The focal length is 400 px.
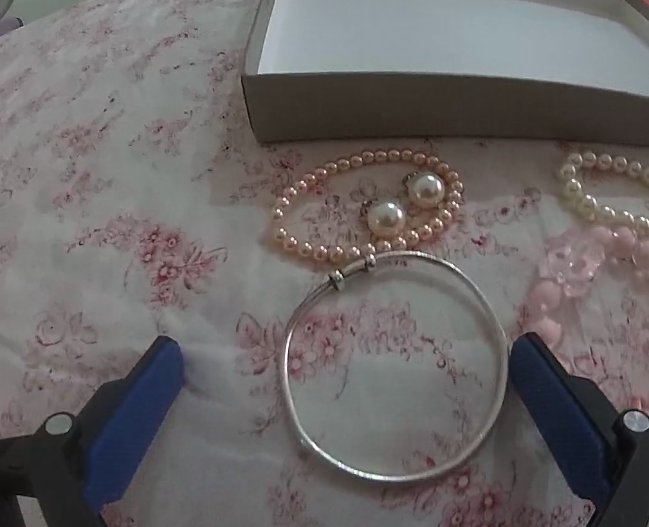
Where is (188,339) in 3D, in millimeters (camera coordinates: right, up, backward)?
(-44, -25, -123)

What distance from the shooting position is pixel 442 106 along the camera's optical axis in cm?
14.5

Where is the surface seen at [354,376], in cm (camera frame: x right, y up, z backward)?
(0.9, -3.4, -11.5)

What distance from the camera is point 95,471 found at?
0.062 metres

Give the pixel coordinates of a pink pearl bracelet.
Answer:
[287,203]

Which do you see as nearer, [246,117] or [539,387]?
[539,387]

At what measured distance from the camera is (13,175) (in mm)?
172

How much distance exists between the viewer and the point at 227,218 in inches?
5.77

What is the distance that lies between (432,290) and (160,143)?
0.139m

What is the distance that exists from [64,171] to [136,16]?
0.643 ft

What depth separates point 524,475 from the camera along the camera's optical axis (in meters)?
0.094

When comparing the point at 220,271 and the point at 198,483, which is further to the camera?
the point at 220,271

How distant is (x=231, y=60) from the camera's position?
0.207 meters

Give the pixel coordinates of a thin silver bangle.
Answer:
(383, 478)

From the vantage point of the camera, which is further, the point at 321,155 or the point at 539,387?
the point at 321,155

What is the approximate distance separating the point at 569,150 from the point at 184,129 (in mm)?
186

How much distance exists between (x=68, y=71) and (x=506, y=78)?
0.295 metres

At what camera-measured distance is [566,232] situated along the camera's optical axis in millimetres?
134

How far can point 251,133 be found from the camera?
170 mm
